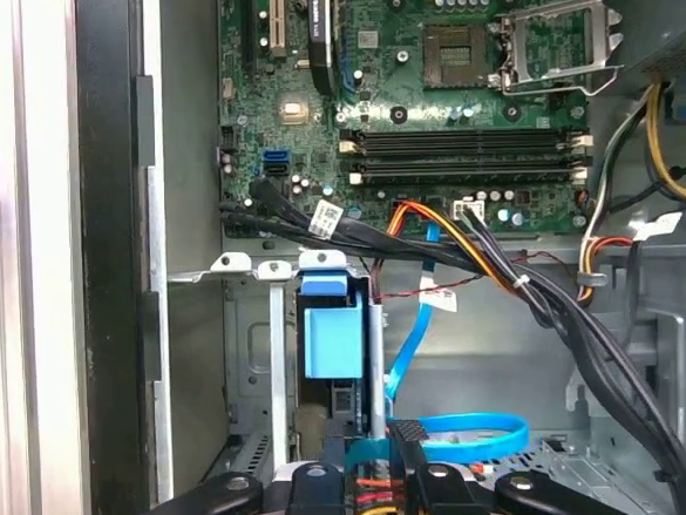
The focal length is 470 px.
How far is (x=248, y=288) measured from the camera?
12.86 inches

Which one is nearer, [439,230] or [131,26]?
[131,26]

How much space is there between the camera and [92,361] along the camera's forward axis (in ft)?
0.516

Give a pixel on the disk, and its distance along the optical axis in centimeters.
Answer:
(328, 340), 17.2 centimeters

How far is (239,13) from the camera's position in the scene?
1.018ft

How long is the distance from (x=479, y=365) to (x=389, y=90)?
0.199m

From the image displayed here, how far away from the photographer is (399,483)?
5.21 inches

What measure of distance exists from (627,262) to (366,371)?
0.162 m

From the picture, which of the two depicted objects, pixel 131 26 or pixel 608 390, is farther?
pixel 608 390

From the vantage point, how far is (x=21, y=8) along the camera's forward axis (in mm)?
337

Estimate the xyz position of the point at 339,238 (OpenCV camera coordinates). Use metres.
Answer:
(-0.002, -0.010, 0.247)

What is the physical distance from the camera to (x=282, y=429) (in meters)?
0.177

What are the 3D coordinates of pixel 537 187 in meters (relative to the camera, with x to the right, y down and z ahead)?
(0.128, -0.046, 0.307)

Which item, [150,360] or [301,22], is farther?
[301,22]

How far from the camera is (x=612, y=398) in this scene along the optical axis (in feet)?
0.671

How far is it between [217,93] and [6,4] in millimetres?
180

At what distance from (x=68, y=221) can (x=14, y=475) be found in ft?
0.637

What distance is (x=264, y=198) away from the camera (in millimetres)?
267
